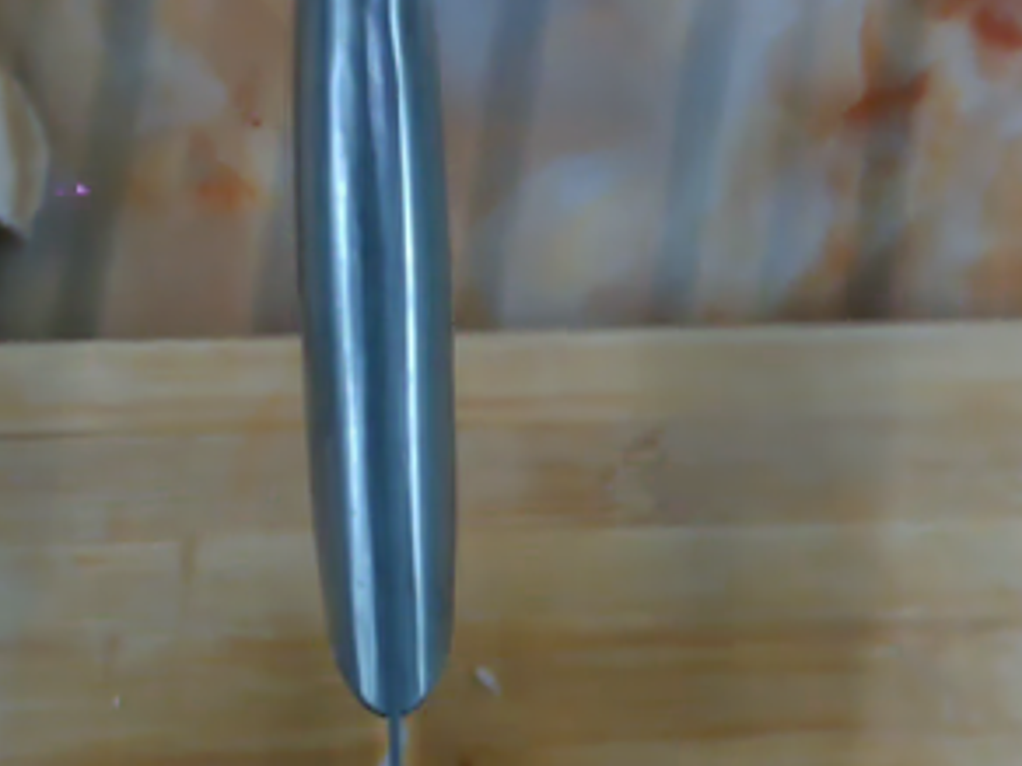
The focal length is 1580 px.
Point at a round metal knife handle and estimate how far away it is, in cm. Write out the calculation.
Pixel: (372, 141)
Endpoints: (301, 304), (448, 297)
Apparent span = √((448 − 301)² + (304 − 297)²) = 147 px
True span ≈ 1.5 cm
Distance from the camera = focal length × true span / apparent span = 1580 × 1.5 / 147 = 16.1 cm
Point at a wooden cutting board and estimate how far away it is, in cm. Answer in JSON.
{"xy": [915, 582], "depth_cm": 30.9}
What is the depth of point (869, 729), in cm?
30.6
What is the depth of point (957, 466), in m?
0.31
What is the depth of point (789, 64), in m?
0.33
